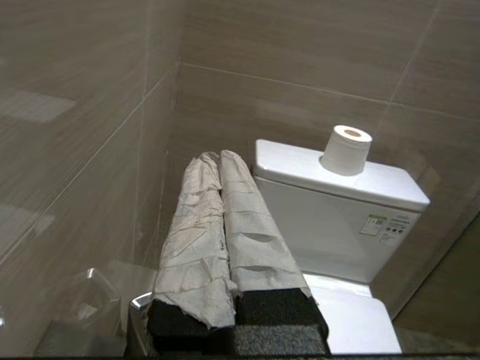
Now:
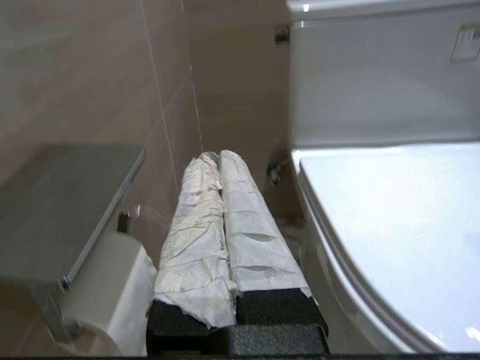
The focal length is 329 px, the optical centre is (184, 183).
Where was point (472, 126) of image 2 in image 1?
[365, 274]
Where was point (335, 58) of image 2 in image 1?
[280, 207]
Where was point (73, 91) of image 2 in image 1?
[76, 262]
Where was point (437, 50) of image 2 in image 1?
[352, 223]
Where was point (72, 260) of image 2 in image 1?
out of view
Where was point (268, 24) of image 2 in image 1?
[239, 141]
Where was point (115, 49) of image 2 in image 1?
[111, 199]
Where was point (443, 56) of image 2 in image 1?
[355, 228]
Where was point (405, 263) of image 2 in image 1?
out of view
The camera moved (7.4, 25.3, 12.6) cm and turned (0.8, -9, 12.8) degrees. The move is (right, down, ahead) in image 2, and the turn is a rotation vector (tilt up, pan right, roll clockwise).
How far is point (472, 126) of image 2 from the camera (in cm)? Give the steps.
Same point in image 1: (365, 274)
Lens distortion: too large to triangulate
Depth by eye ≈ 68.0 cm
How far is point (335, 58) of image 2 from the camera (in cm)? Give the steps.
Same point in image 1: (280, 207)
Lens distortion: small
With the camera's turn undone = (280, 207) rotated by (-0.8, 9, -12.8) degrees = (343, 184)
Shift in y = 184 − 58 = 126 px
Pixels from centre = 184 − 183 = 1 px
Depth = (focal length × move down − pixels from centre × move ahead) ÷ shift = (329 × 25.3 − 1 × 12.6) ÷ 126 = (8323.7 − 12.6) ÷ 126 = 8311.1 ÷ 126 = 66.0 cm
